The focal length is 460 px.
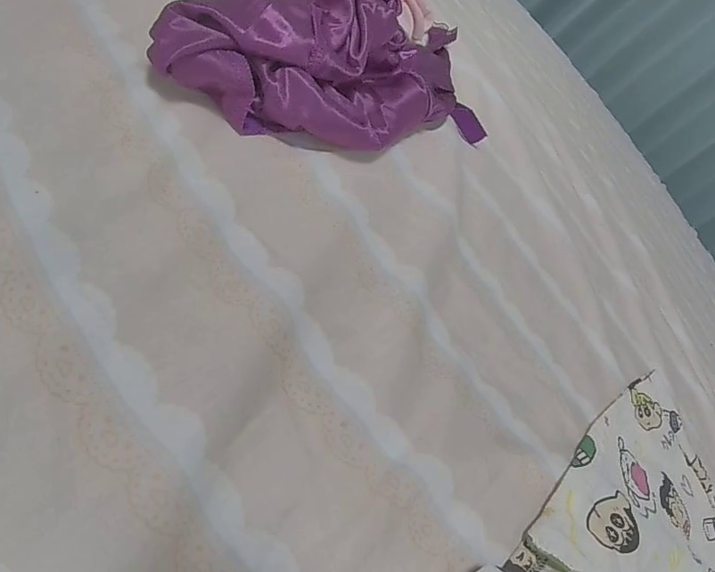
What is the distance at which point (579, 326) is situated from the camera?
35.3cm

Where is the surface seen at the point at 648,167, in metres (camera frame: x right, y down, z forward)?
(0.696, -0.328, 1.009)

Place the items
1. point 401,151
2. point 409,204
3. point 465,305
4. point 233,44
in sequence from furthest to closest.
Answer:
1. point 401,151
2. point 409,204
3. point 465,305
4. point 233,44

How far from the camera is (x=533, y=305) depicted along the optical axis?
0.329m

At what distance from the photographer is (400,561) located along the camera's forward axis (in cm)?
16.7

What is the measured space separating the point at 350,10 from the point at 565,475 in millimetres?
326

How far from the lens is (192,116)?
0.254 meters

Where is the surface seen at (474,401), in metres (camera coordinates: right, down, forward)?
(0.063, 0.062, 0.241)

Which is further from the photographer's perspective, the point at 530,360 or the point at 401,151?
the point at 401,151

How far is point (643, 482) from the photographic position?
0.273 m

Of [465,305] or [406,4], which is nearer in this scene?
[465,305]

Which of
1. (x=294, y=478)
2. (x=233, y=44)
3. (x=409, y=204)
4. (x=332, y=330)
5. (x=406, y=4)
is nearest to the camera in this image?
(x=294, y=478)

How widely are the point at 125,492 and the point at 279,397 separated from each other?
0.070m

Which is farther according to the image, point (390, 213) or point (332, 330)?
point (390, 213)

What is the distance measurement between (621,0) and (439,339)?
1.467m

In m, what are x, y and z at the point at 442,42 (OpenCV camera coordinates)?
(0.081, -0.272, 0.493)

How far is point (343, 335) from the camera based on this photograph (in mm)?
224

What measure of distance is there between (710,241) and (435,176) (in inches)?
54.70

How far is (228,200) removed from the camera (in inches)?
9.25

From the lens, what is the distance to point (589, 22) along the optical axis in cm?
124.6

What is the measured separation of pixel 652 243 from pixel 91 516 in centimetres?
75.6

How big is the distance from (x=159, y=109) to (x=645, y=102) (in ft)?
4.771

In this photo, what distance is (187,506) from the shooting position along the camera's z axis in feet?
0.476
